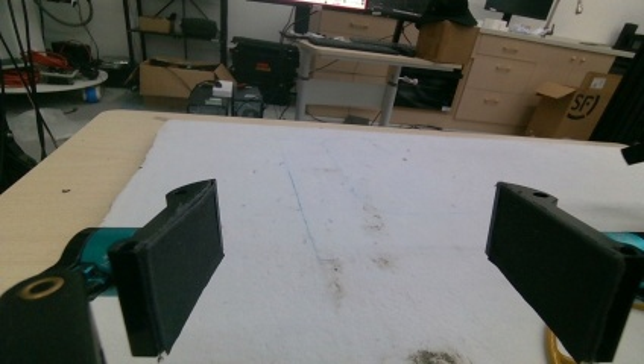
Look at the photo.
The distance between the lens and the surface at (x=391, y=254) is 254 mm.
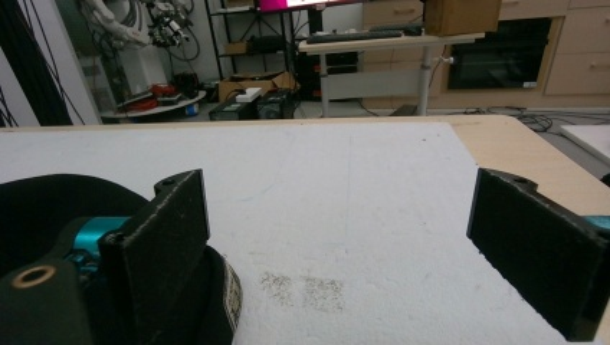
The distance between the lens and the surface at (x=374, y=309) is 172 mm.
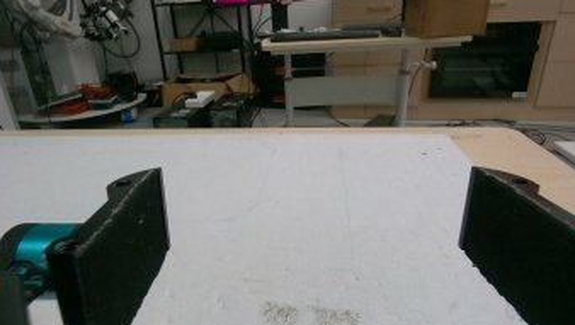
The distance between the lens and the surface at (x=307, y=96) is 2095 mm.
